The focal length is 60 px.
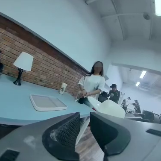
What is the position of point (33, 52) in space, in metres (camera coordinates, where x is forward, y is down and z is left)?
(0.814, -0.427, 0.718)

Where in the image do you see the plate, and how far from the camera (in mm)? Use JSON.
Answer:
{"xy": [48, 103], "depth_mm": 540}

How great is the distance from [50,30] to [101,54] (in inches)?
61.29

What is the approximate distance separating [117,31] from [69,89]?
7.911 ft

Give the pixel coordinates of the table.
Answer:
(1, 104)

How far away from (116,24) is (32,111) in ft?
8.649

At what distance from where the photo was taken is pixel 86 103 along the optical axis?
3.597 feet

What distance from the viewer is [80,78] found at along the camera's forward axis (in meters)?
1.690

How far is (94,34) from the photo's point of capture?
142.8 centimetres

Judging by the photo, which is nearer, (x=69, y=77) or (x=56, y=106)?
(x=56, y=106)

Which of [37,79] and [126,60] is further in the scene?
[126,60]

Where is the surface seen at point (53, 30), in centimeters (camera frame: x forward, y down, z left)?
(79.9, -76.4, 41.3)

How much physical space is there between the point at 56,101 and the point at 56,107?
5.62 inches

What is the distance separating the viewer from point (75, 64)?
4.805ft

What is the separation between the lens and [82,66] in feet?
4.706

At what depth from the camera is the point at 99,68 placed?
47.24 inches

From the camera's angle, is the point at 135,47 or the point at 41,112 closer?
the point at 41,112

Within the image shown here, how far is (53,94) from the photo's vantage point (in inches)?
36.45

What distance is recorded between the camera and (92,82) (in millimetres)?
1133
